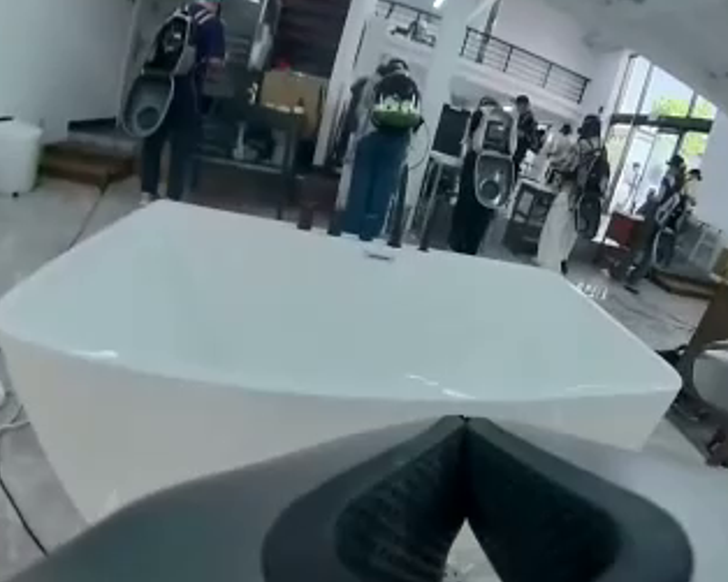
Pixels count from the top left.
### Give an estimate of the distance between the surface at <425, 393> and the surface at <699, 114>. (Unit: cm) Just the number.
625

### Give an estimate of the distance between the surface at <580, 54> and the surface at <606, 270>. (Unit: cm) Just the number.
407

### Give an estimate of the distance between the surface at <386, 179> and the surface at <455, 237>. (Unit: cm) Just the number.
81

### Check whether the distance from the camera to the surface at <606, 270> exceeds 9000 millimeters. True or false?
False.

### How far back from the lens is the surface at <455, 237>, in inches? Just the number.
113

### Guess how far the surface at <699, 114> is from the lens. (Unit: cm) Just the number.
332

